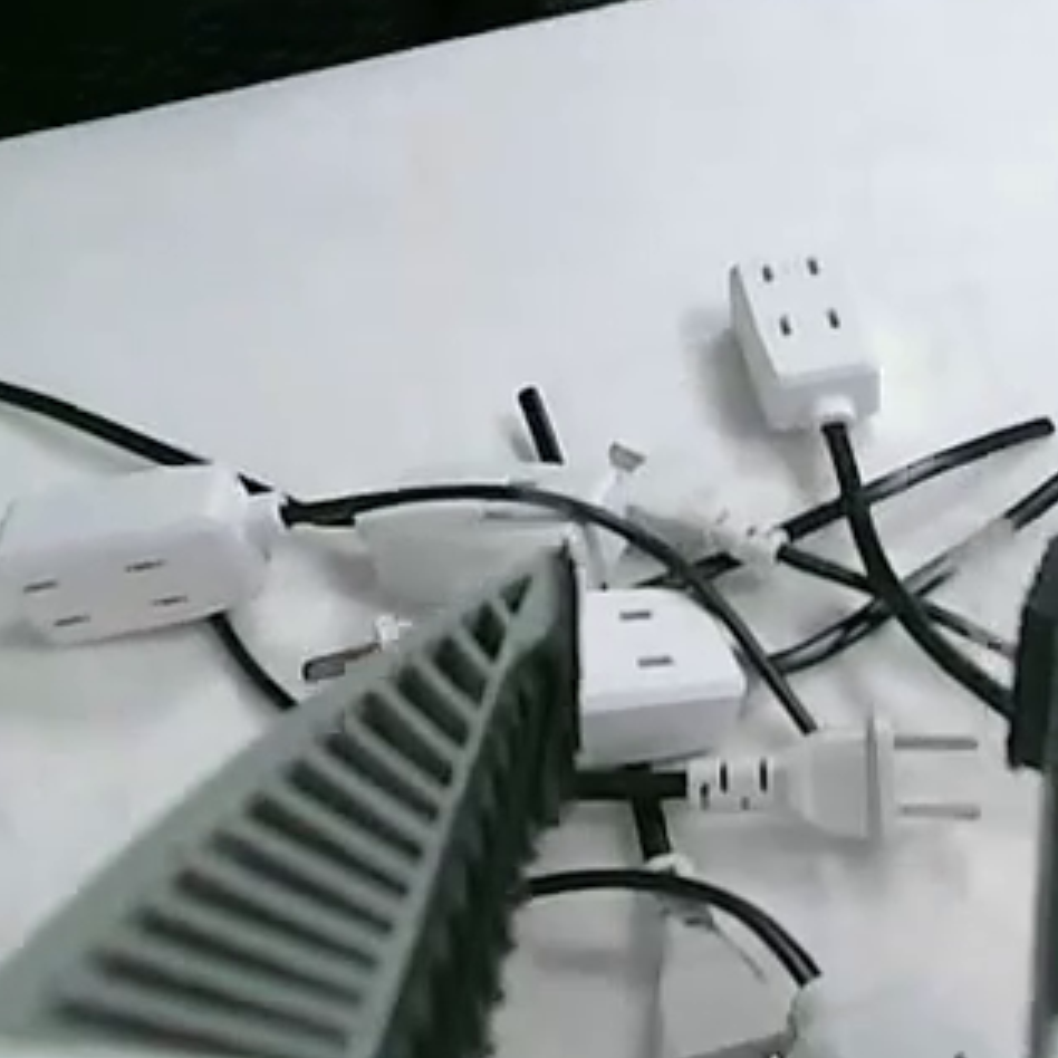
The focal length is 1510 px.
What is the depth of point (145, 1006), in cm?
7.9
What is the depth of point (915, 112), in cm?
45.6
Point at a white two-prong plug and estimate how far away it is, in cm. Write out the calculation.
Location: (842, 775)
Edge pixels: (688, 781), (925, 781)
Apparent size = 925 − 688 = 237 px
Actual size ≈ 4.4 cm
Depth = focal length × actual size / apparent size = 1510 × 4.4 / 237 = 28.0 cm
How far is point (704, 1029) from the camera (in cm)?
24.7
